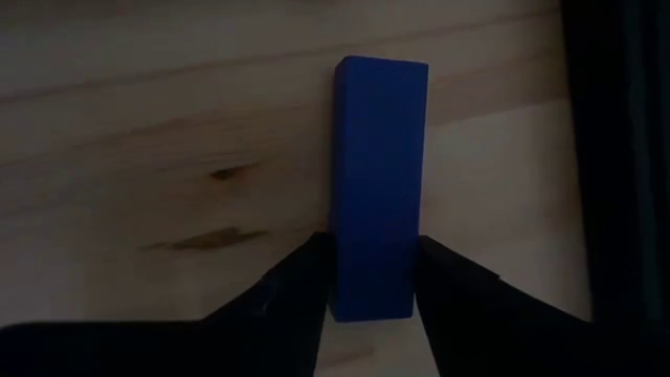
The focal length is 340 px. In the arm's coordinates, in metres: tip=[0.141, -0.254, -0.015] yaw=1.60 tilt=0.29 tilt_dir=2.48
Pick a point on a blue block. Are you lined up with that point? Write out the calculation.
Blue block: pixel (380, 84)
Going straight down, the gripper lands at: (370, 247)
Gap right in the picture ≈ -0.001 m
Gap up in the picture ≈ 0.049 m
Picture right, in the arm's axes = (cos(yaw), sin(yaw)) = (cos(1.60), sin(1.60)) = (-0.029, 1.000)
Picture up, in the arm's axes = (-sin(yaw), cos(yaw)) = (-1.000, -0.029)
Move = gap right × picture right + gap up × picture up = -0.001 × (-0.029, 1.000) + 0.049 × (-1.000, -0.029) = (-0.049, -0.002) m
Goal = tip + move = (0.141, -0.254) + (-0.049, -0.002) = (0.092, -0.256) m
Distance to move = √((-0.049)² + (-0.002)²) = 0.049 m
Lined up (within 0.02 m)? 0.049 ≥ 0.02, so no
